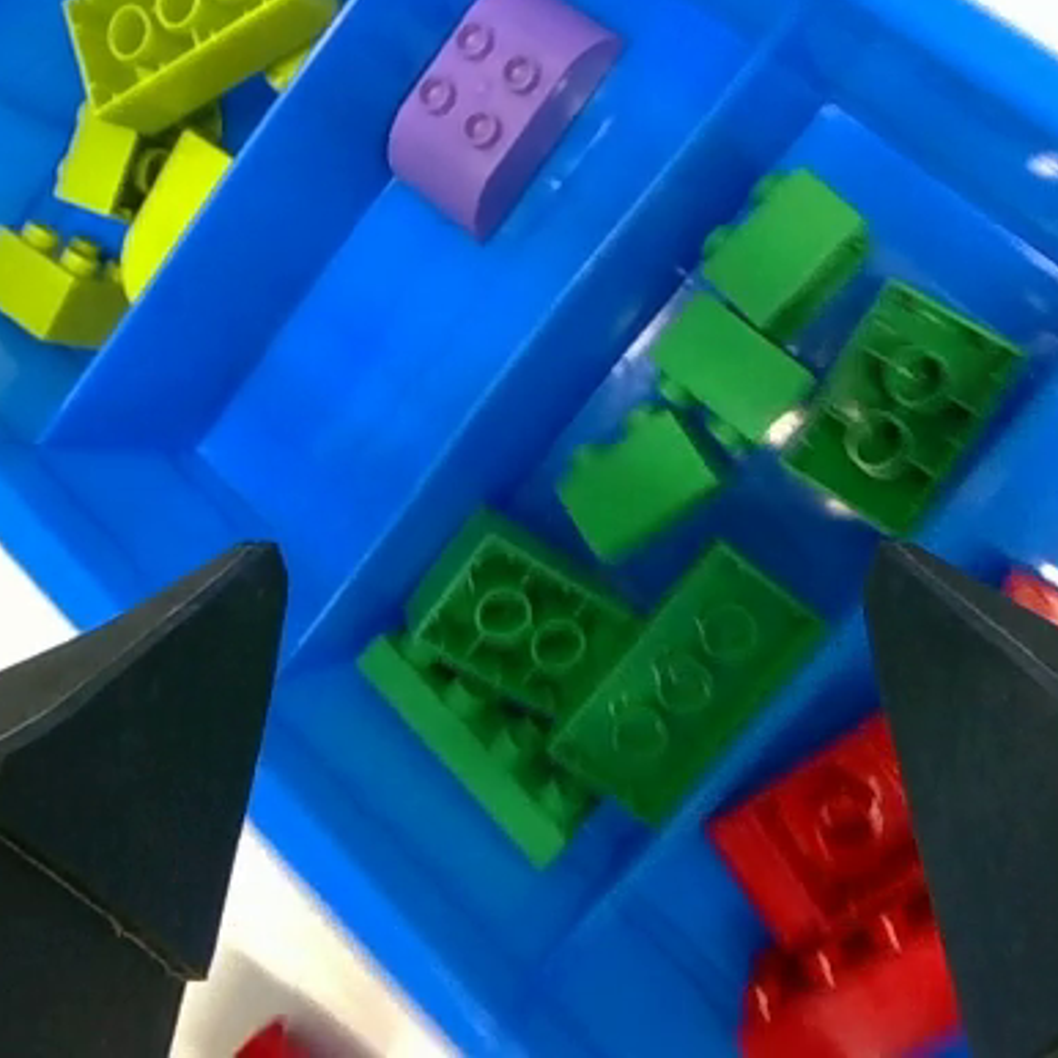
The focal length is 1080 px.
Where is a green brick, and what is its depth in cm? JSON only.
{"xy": [727, 634], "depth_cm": 24.4}
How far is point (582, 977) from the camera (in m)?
0.215
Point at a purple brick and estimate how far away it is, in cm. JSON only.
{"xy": [522, 64], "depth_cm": 25.9}
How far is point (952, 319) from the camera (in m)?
0.225
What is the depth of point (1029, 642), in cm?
10.4
